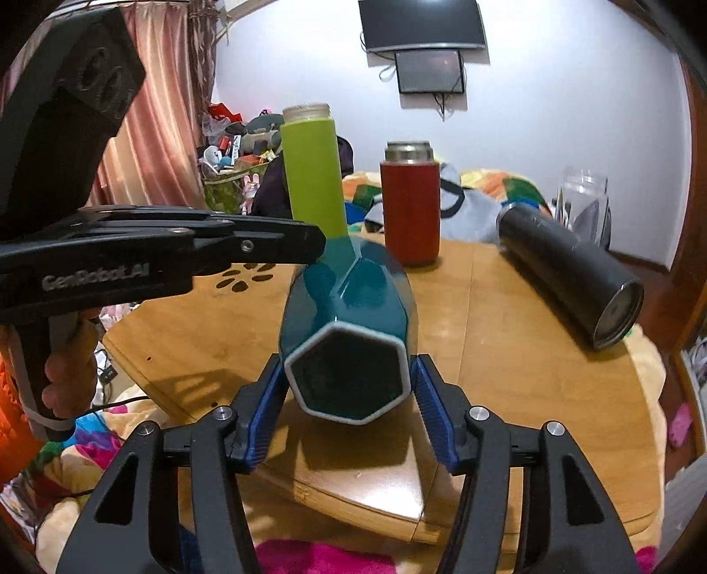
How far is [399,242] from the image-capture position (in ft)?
0.905

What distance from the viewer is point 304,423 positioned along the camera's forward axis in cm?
13.6

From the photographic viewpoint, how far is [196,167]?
5.610 ft

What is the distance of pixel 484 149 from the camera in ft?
4.496

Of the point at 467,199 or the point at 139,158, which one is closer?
the point at 467,199

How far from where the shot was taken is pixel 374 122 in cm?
154.2

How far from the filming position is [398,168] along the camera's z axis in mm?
235

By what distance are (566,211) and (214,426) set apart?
345 millimetres

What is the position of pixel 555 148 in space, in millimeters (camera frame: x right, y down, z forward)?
(1282, -898, 1138)

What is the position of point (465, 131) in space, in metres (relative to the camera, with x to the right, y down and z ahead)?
(0.729, -0.999, 1.360)

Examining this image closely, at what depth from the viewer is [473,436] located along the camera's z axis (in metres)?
0.067

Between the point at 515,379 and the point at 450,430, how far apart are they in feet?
0.357

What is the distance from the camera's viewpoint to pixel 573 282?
16.1 centimetres

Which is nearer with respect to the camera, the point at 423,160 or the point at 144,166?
the point at 423,160

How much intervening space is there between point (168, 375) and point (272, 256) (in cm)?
14.9

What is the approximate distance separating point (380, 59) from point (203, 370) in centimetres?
191.2

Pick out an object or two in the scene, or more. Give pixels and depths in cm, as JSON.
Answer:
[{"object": "counter", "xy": [507, 318], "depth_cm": 19.5}, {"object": "teal cup", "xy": [349, 309], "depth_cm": 9.0}]

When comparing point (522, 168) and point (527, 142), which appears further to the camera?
point (522, 168)
